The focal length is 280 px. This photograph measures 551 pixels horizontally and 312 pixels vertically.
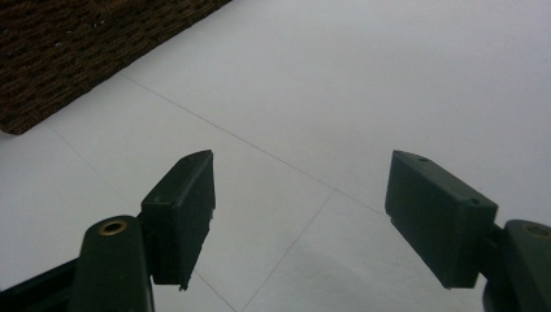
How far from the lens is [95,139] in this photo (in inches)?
10.28

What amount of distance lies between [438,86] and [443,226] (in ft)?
0.63

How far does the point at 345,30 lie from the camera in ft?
0.99

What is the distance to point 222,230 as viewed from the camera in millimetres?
180

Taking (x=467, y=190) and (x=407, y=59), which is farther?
(x=407, y=59)

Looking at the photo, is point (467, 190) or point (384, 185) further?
point (384, 185)

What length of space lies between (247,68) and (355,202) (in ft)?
0.60

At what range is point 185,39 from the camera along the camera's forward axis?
35.4 centimetres

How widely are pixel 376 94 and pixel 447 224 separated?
18.0cm

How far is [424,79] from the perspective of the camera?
0.23 meters

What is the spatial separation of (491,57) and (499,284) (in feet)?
0.80

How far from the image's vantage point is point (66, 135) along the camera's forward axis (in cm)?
27.3

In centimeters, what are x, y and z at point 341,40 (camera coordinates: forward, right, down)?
(29.1, 6.8, -11.8)

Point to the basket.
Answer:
(85, 44)

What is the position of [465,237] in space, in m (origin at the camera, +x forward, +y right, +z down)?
(0.068, 0.046, 0.020)

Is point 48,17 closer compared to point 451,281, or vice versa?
point 451,281

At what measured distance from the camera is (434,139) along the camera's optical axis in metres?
0.19

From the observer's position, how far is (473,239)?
68 millimetres
